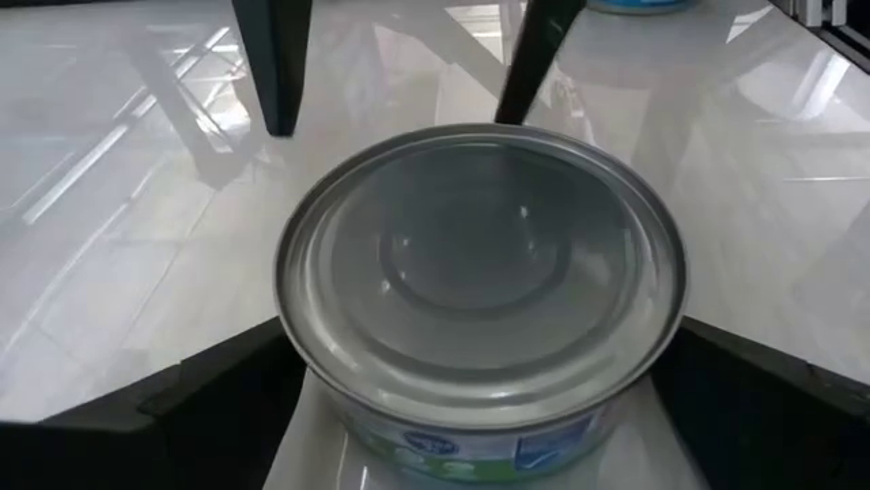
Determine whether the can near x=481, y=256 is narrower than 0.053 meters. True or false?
False

